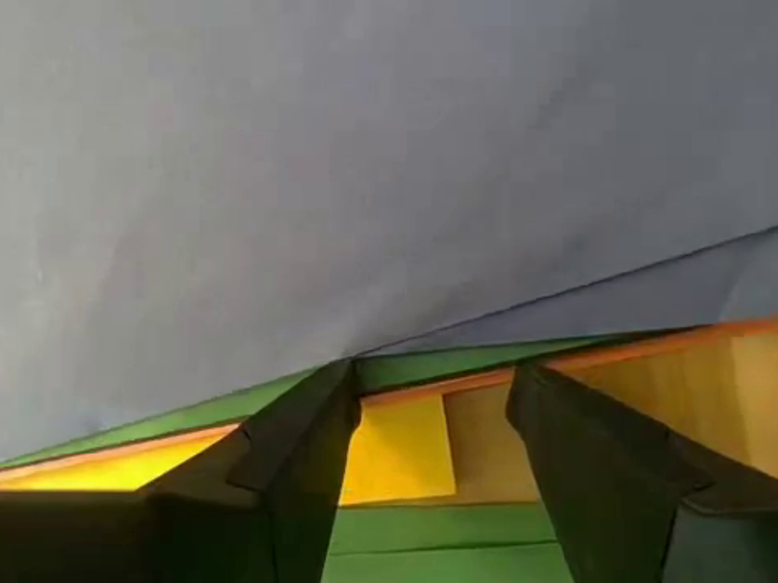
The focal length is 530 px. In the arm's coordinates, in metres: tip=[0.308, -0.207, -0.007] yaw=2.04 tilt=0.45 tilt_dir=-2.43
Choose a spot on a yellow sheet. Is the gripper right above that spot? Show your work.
Yellow sheet: at (401, 462)
Where the gripper would land: (433, 386)
Offset right in the picture ≈ -0.007 m
Offset up in the picture ≈ -0.016 m
Picture right, in the arm's axes = (cos(yaw), sin(yaw)) = (cos(2.04), sin(2.04)) = (-0.452, 0.892)
Picture up, in the arm's axes = (-sin(yaw), cos(yaw)) = (-0.892, -0.452)
Move = offset right × picture right + offset up × picture up = -0.007 × (-0.452, 0.892) + (-0.016) × (-0.892, -0.452) = (0.017, 0.001) m
Goal = tip + move = (0.308, -0.207) + (0.017, 0.001) = (0.325, -0.206) m
Distance to move = √(0.017² + 0.001²) = 0.017 m
Lined up (within 0.02 m)? 0.017 < 0.02, so yes
